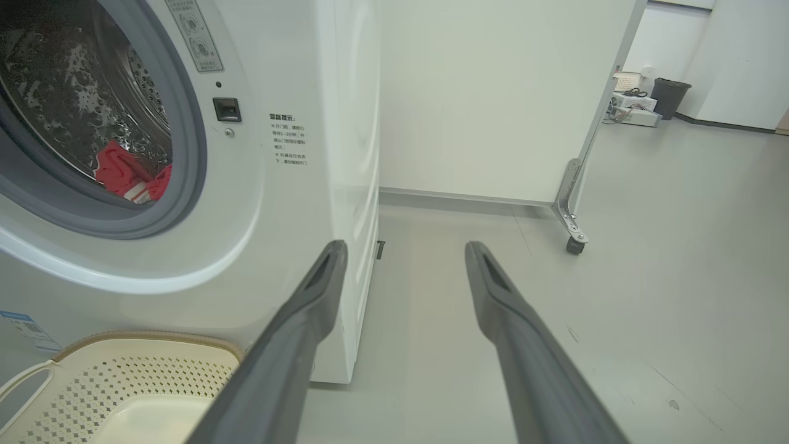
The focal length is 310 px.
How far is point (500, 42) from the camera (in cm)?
69.1
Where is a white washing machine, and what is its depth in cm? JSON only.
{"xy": [225, 85], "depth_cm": 24.5}
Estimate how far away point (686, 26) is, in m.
2.167
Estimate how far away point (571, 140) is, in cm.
81.0
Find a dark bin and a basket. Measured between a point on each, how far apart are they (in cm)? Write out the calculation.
Dark bin: pixel (669, 90), depth ≈ 220.5 cm
Basket: pixel (130, 389), depth ≈ 43.8 cm
Offset in the image plane ≈ 278.0 cm
Depth offset = 220.5 − 43.8 = 176.7 cm
Total distance = √(offset in the image plane² + depth offset²) = √(278.0² + 176.7²) = 329.4 cm
